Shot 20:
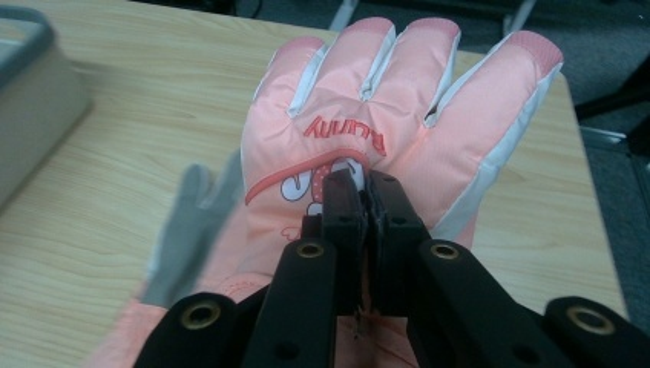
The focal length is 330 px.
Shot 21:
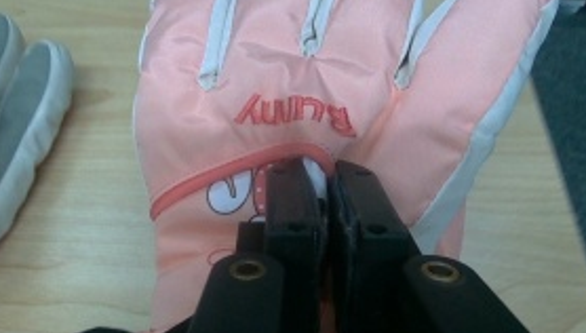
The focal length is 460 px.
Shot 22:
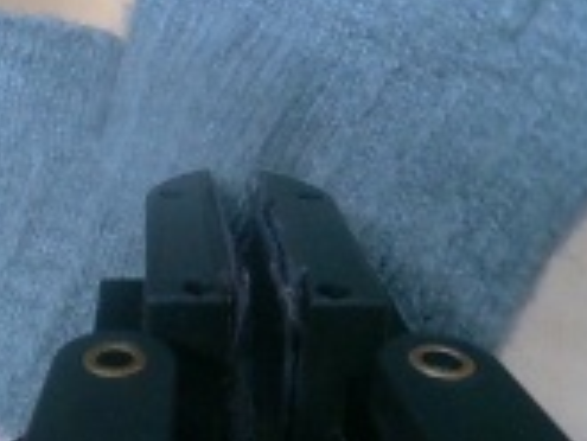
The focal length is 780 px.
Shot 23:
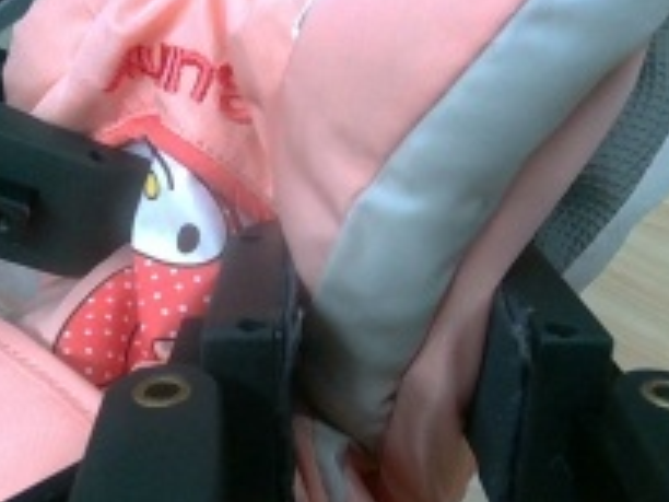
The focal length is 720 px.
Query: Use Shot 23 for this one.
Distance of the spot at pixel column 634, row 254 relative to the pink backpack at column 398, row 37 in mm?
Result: It comes to 305 mm.
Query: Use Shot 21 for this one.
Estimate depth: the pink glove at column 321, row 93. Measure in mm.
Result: About 119 mm.
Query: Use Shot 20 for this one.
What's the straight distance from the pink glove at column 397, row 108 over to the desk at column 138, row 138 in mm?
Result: Looks like 292 mm.
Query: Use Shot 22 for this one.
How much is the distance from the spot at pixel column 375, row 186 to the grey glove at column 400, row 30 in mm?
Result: The distance is about 27 mm.
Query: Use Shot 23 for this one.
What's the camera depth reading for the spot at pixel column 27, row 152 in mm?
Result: Close to 86 mm.
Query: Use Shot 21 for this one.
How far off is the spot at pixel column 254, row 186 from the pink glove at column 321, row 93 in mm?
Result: About 30 mm.
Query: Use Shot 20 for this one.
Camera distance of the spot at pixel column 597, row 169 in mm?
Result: Close to 1076 mm.
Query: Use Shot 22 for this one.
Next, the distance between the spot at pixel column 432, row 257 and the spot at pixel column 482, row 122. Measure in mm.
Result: It's about 21 mm.
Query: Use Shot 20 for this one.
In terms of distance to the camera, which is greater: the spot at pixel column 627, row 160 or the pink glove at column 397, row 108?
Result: The spot at pixel column 627, row 160 sits farther back.
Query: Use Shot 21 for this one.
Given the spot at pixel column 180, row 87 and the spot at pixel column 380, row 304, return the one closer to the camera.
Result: The spot at pixel column 380, row 304 is nearer.
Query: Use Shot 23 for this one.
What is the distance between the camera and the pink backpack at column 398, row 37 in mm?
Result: Looks like 70 mm.
